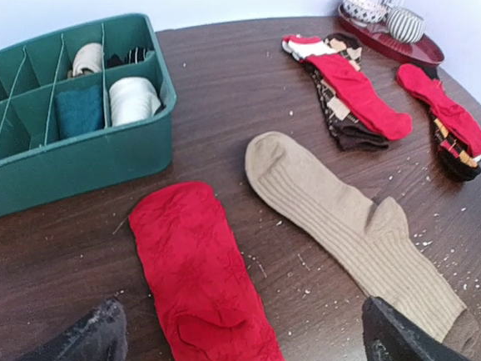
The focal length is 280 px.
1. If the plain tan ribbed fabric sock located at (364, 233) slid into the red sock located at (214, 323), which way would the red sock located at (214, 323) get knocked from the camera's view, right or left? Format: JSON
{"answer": "left"}
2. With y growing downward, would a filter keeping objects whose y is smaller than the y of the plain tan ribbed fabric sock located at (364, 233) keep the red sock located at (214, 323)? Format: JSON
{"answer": "no"}
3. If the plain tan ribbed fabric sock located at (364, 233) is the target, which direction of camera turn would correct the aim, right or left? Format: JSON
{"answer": "right"}
